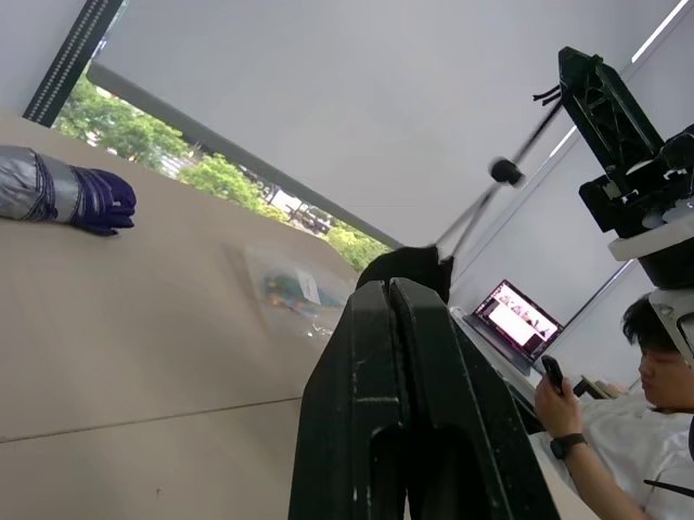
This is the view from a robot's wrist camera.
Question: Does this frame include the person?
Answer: yes

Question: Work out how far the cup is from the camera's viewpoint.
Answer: cup not visible

